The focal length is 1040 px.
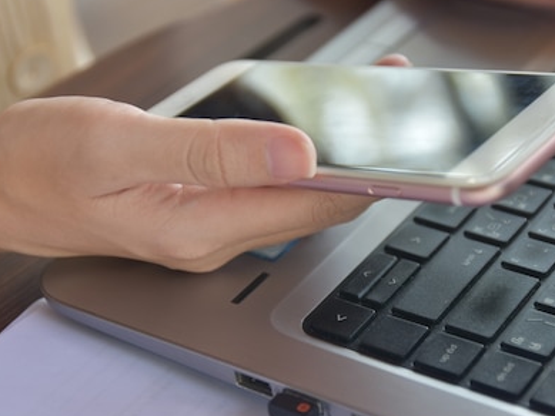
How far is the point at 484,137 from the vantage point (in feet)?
1.36

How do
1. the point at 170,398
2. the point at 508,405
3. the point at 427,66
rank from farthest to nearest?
the point at 427,66
the point at 170,398
the point at 508,405

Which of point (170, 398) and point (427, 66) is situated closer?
point (170, 398)

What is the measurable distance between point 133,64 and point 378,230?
28 cm

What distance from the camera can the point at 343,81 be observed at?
52cm

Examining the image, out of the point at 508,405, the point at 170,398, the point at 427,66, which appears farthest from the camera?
the point at 427,66

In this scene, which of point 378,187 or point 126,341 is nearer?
point 378,187

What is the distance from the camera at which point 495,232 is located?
475mm

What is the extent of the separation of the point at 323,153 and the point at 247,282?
8 centimetres

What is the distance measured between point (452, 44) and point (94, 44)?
3.27ft

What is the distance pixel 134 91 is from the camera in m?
0.68

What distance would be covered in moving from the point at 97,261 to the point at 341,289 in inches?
5.2

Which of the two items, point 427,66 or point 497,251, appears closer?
point 497,251

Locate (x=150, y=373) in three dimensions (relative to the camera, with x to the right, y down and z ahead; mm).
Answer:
(-57, 75, 468)

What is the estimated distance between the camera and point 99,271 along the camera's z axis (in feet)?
1.67

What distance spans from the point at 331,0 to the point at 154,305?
1.13 feet

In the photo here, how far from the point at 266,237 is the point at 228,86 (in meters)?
0.10

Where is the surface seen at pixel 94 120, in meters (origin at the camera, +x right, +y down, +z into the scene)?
(-0.08, -0.04, 0.46)

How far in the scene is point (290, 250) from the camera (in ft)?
1.63

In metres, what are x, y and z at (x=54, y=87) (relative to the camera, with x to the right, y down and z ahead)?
(-0.15, -0.08, 0.69)

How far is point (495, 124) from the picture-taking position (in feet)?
1.38

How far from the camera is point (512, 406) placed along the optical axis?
1.26 ft

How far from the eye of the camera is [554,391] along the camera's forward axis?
0.38 m
